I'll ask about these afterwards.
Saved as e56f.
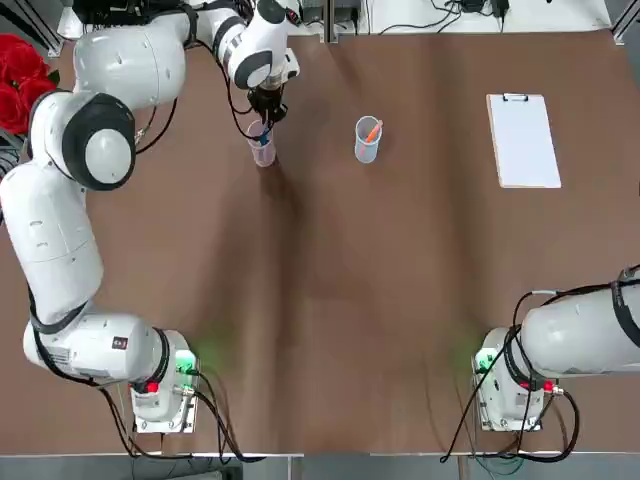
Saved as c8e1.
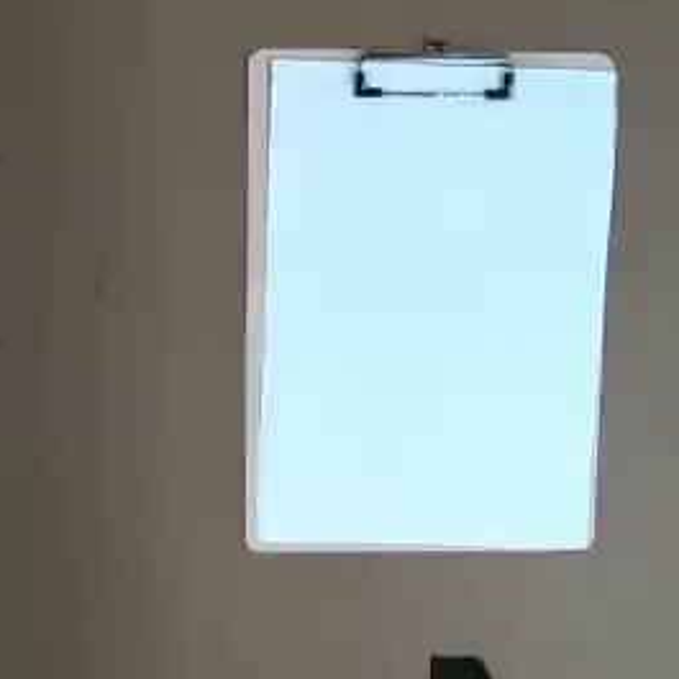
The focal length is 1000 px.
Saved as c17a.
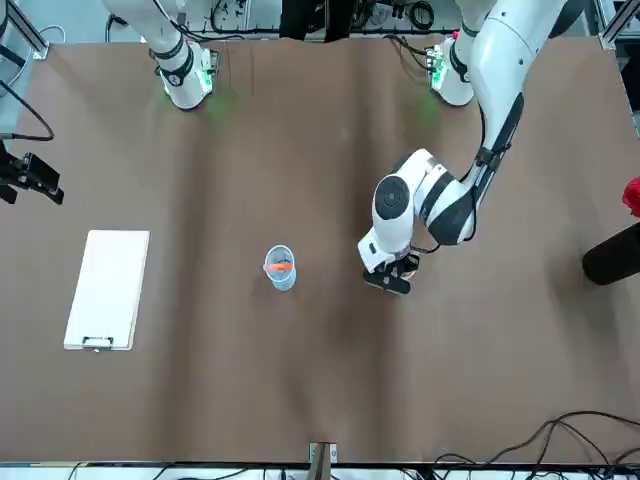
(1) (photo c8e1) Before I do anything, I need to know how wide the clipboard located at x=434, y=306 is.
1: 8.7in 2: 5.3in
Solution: 1: 8.7in
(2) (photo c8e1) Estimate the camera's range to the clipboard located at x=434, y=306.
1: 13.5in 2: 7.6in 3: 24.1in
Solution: 3: 24.1in
